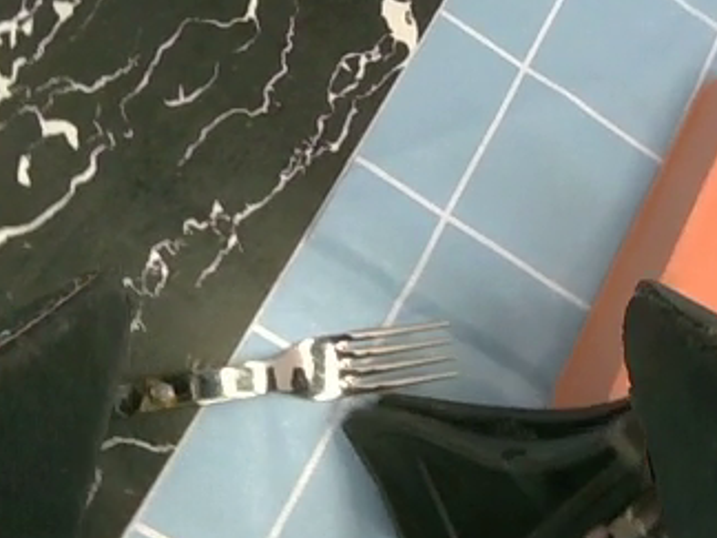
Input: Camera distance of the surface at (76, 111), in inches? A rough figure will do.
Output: 13 inches.
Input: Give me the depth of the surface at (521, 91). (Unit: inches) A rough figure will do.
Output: 15 inches.
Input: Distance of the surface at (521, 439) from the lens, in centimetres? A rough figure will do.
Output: 29 centimetres.
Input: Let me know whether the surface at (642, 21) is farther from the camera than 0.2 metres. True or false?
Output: True.
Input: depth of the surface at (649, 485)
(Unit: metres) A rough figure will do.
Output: 0.23 metres.
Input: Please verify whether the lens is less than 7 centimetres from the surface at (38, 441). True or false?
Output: False.
